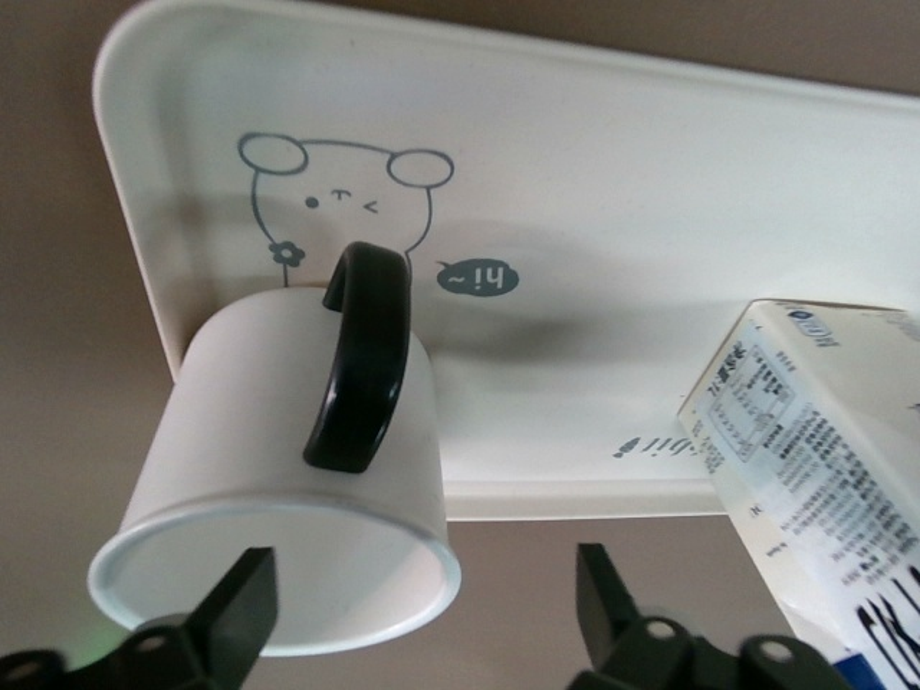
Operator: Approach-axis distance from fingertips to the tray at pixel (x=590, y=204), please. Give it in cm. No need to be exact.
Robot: about 2 centimetres
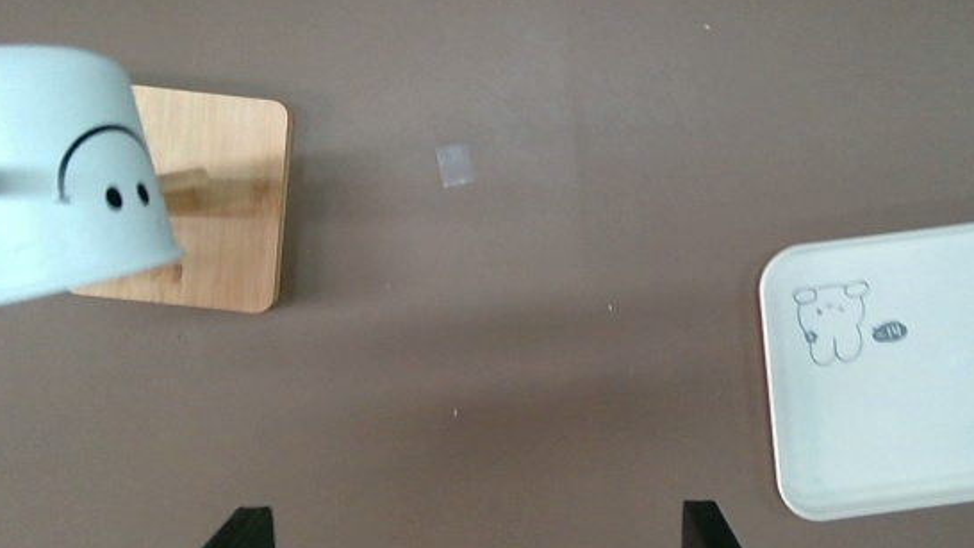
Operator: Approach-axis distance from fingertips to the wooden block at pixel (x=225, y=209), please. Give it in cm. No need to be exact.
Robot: about 36 centimetres
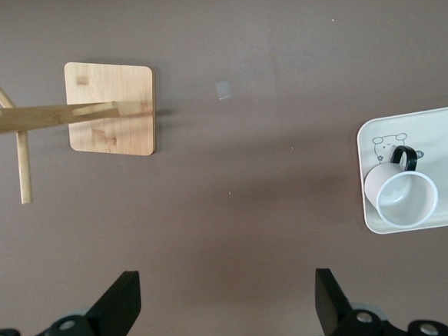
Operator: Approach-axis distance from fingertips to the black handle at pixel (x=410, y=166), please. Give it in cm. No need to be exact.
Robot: about 32 centimetres
